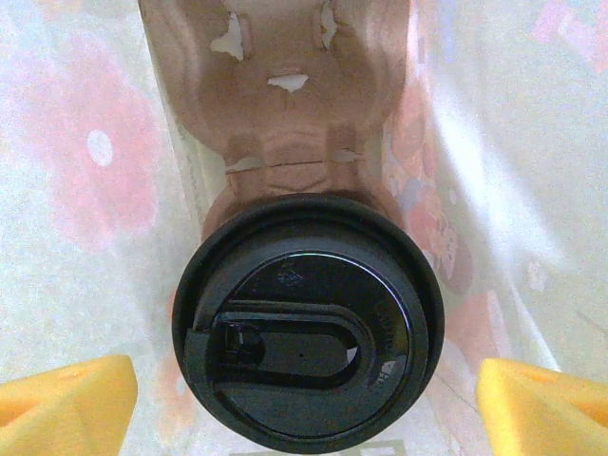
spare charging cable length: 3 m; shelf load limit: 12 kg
Which is closer to where the photo was taken from, the spot at (503, 430) or the takeout coffee at (306, 323)?
=> The spot at (503, 430)
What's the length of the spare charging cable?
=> The spare charging cable is 3 m long.
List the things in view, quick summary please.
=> lidded cup, cardboard carrier, floral fabric, yellow gripper fingers
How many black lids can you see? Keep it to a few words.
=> one black lid
How far back from the lens is the spot at (101, 419), in inches?
=> Around 3.2 inches
What's the depth of the spot at (311, 354) in this frame, in inches?
=> Around 4.5 inches
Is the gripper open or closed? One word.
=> Open
Can you measure the takeout coffee at (306, 323) to the spot at (101, 419), in inches?
=> Around 2.2 inches
